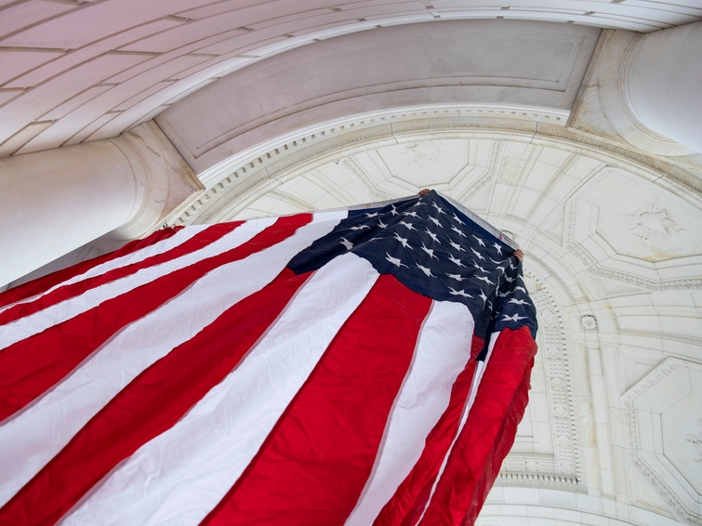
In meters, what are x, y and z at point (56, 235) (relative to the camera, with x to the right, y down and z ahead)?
(-3.03, -0.28, 5.04)

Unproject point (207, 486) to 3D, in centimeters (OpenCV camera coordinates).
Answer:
(-68, 106, 239)

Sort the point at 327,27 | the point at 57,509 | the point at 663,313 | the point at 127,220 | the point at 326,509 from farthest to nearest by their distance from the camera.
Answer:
the point at 663,313 > the point at 127,220 > the point at 327,27 > the point at 326,509 > the point at 57,509

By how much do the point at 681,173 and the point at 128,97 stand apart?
7.16 m

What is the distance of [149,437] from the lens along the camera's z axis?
246 centimetres

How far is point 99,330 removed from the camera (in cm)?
313

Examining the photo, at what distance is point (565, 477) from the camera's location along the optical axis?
9828mm

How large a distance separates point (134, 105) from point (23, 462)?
429cm

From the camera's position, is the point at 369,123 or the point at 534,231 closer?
the point at 369,123

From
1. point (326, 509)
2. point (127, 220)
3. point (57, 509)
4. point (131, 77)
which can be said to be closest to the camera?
point (57, 509)

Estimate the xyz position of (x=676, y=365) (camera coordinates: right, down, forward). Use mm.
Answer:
(5539, 1744, 9007)

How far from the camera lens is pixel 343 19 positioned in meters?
5.00

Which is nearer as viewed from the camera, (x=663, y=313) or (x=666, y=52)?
(x=666, y=52)

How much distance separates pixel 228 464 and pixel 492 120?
6446 mm

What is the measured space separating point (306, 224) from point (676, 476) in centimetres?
830

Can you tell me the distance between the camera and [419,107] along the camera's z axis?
692cm

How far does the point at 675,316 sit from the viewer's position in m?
8.78

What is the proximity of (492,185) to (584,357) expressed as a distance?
373 cm

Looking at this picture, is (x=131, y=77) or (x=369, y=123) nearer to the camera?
(x=131, y=77)

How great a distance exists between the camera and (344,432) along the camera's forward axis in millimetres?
2910

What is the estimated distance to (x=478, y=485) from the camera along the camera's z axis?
114 inches

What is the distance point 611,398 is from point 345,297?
26.0 ft

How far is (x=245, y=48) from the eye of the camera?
5193mm
